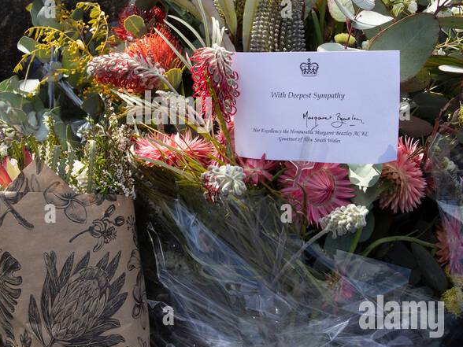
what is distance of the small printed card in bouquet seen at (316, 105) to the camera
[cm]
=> roughly 108cm
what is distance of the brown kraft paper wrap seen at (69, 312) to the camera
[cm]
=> roughly 107cm
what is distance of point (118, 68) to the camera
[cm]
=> roughly 108cm
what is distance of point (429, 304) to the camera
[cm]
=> roughly 110cm
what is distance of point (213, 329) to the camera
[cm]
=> roughly 113cm
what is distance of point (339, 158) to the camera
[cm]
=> roughly 108cm
